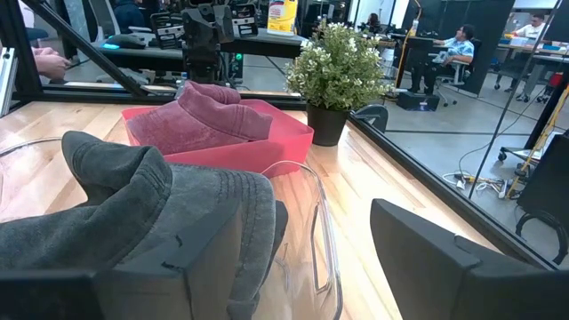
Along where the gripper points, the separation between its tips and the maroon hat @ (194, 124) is 28.8 centimetres.
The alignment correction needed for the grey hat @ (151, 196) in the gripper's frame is 9.4 centimetres left and 2.9 centimetres down.
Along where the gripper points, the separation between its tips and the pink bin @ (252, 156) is 28.3 centimetres.
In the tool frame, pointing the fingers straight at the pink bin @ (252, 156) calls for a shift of 5.3 centimetres left and 7.6 centimetres down.
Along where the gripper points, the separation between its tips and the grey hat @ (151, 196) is 6.8 centimetres.
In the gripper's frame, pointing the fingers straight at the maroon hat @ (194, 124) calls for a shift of 13.1 centimetres left and 3.2 centimetres down.
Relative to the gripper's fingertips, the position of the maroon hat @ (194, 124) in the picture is higher.
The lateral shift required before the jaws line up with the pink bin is 5.3 centimetres left.
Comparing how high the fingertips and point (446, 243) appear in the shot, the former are higher.
